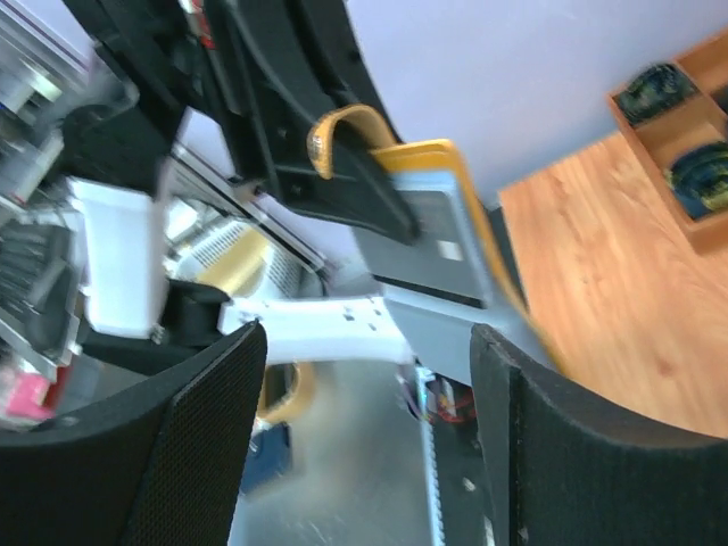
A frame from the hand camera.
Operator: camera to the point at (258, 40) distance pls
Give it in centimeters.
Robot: 19.9 cm
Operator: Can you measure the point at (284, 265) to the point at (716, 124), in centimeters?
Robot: 65.1 cm
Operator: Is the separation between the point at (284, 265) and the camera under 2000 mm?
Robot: yep
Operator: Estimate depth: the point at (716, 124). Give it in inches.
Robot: 21.5 in
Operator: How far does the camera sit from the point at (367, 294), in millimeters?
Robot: 804 mm
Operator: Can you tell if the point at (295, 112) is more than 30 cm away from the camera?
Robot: nope
